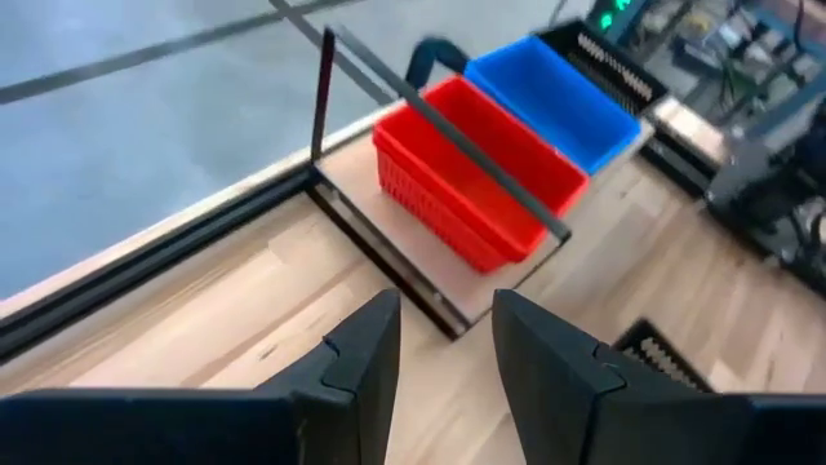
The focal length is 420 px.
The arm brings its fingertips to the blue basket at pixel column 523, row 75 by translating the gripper 107 millimeters to the right, 65 millimeters up and 397 millimeters forward.
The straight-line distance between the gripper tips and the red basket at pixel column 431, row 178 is 214 millimeters.
